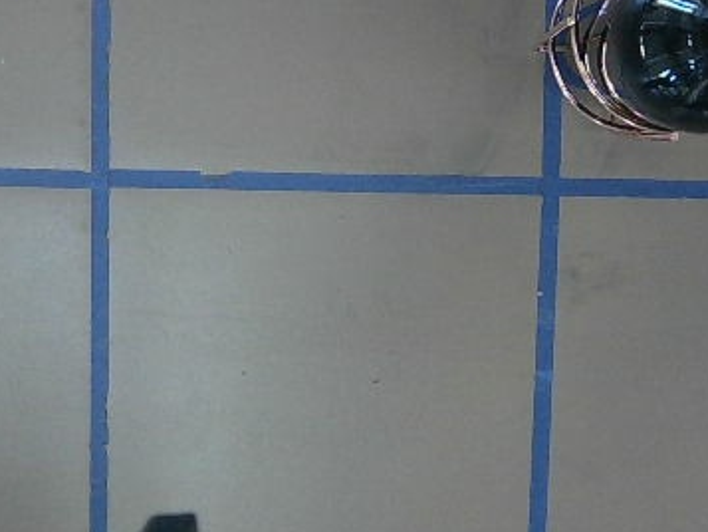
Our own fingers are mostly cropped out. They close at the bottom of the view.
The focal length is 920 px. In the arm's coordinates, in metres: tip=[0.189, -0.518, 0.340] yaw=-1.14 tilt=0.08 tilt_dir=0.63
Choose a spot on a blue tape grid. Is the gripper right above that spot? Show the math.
Blue tape grid: at (314, 185)
Spot straight below the gripper: (439, 288)
Offset right in the picture ≈ -0.067 m
Offset up in the picture ≈ 0.057 m
Picture right, in the arm's axes = (cos(yaw), sin(yaw)) = (cos(-1.14), sin(-1.14)) = (0.418, -0.909)
Picture up, in the arm's axes = (-sin(yaw), cos(yaw)) = (0.909, 0.418)
Move = offset right × picture right + offset up × picture up = -0.067 × (0.418, -0.909) + 0.057 × (0.909, 0.418) = (0.024, 0.085) m
New position = tip + move = (0.189, -0.518) + (0.024, 0.085) = (0.213, -0.433) m
Distance to move = √(0.024² + 0.085²) = 0.088 m
Lined up (within 0.02 m)? 0.088 ≥ 0.02, so no
